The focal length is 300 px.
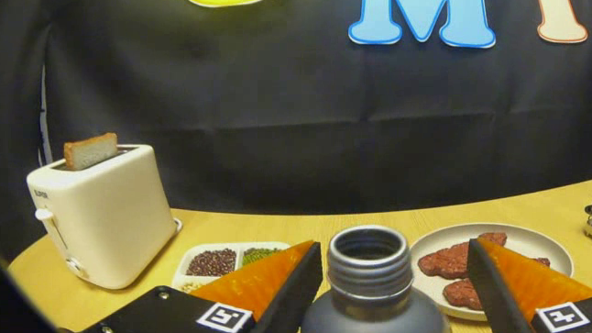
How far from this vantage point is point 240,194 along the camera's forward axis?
59.0 cm

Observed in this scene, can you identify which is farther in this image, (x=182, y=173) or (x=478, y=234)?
(x=182, y=173)

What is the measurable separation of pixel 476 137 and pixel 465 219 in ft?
0.73

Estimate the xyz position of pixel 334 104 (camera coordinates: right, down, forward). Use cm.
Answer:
(6.6, -12.8, 52.7)

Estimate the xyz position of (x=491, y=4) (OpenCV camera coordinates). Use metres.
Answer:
(0.393, -0.400, 0.449)

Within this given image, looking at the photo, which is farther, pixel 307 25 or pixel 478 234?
pixel 307 25

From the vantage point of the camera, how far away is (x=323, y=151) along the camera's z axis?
1.805ft

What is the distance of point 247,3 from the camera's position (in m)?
0.49

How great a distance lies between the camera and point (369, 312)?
0.10 metres

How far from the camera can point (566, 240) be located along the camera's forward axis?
26.2cm

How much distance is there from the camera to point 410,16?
47.5 centimetres

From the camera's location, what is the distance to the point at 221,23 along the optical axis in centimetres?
50.8

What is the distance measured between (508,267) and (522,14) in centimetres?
69.1

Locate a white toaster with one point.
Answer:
(101, 216)

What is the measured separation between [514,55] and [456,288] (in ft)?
1.86

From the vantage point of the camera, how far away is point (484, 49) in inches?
18.65

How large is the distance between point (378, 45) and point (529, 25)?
1.241 ft

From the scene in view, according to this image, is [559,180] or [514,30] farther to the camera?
[559,180]
